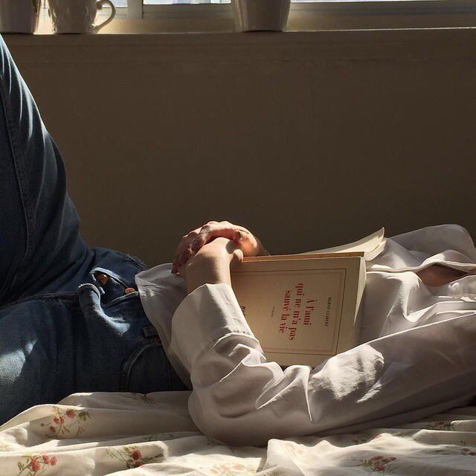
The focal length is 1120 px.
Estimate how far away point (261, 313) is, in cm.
157.0
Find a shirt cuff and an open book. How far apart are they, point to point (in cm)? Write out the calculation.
Shirt cuff: at (206, 321), depth ~ 146.4 cm
Open book: at (306, 300), depth ~ 155.2 cm
Offset in the image plane ~ 13.7 cm
Depth offset = 155.2 - 146.4 = 8.8 cm
Distance = sqrt(offset in the image plane**2 + depth offset**2) = sqrt(13.7**2 + 8.8**2) = 16.3 cm
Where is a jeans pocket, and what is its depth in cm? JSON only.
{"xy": [146, 369], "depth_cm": 156.3}
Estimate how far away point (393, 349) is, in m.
1.45
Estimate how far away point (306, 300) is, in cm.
155.2
